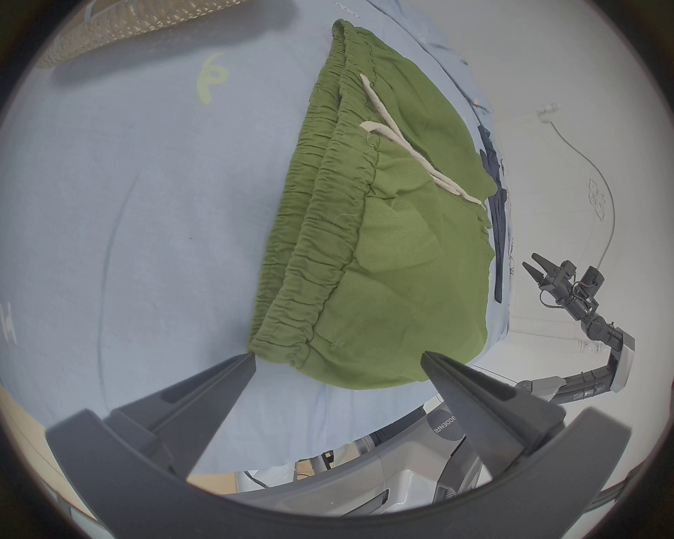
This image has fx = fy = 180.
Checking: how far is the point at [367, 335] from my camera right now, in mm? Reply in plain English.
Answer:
The range from the camera to the point at [367, 335] is 106 millimeters.
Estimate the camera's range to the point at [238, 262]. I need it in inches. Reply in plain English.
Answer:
The distance between the lens and the point at [238, 262] is 3.5 inches.
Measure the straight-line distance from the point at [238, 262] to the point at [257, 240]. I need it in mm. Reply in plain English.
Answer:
From the point at [238, 262] to the point at [257, 240] it is 16 millimeters.
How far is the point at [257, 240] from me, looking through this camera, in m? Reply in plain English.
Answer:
Along the camera's viewing axis, the point at [257, 240] is 0.096 meters out.
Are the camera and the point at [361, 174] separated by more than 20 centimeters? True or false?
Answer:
False.
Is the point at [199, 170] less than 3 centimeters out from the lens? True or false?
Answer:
False.
